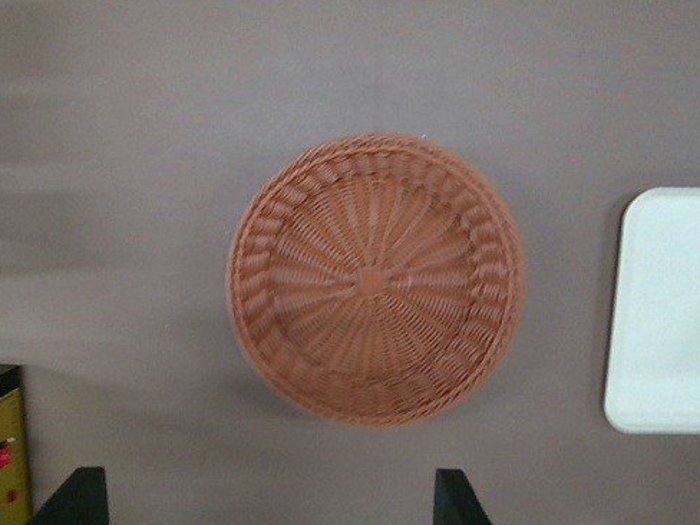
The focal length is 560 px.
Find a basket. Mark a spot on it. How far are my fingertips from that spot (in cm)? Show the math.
Where the fingertips would meet: at (275, 476), depth ≈ 16.3 cm
Basket: at (375, 273), depth ≈ 58.7 cm
Ahead = object depth − fingertip depth = 58.7 − 16.3 = 42.4 cm
Right of the fingertips ≈ 7.4 cm
Down from the fingertips ≈ -7.9 cm
Total distance = √(ahead² + right² + down²) = √(42.4² + 7.4² + (-7.9)²) = 43.8 cm
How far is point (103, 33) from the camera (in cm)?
56.7
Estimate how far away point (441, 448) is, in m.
0.636
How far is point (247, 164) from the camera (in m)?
0.585
